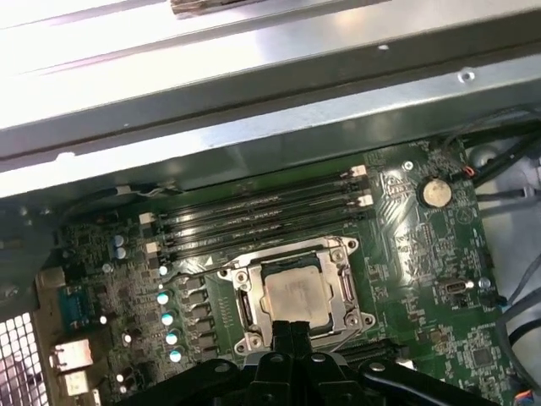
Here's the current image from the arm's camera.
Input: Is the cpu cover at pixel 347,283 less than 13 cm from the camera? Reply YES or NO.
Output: NO.
